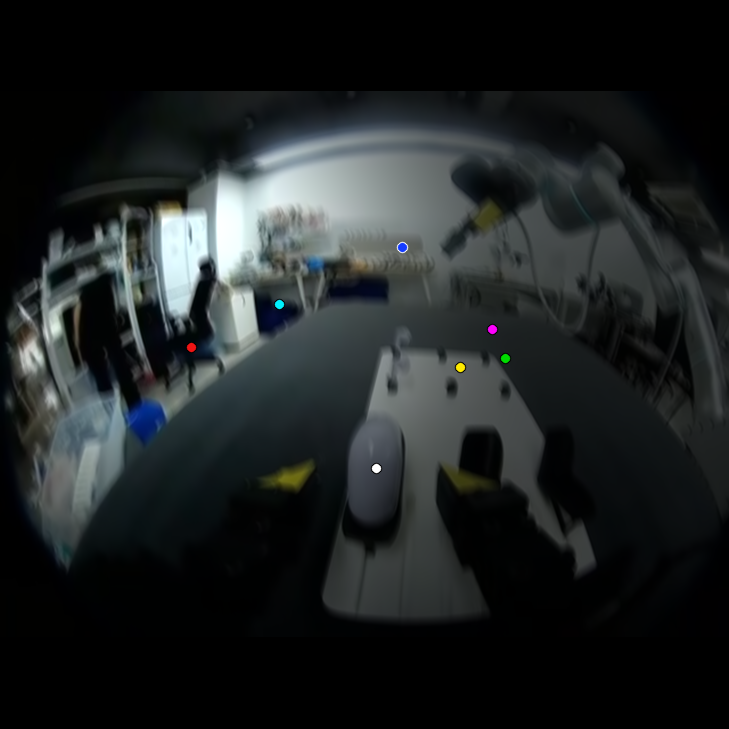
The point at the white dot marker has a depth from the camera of 9.5 centimetres.
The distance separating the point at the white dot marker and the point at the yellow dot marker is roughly 22.1 centimetres.
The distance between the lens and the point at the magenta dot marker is 46.5 centimetres.
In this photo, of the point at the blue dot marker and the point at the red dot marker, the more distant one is the point at the blue dot marker.
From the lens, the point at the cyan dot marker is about 289.9 centimetres away.
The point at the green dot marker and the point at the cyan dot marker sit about 313.9 centimetres from each other.
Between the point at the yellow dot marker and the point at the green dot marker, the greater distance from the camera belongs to the point at the green dot marker.
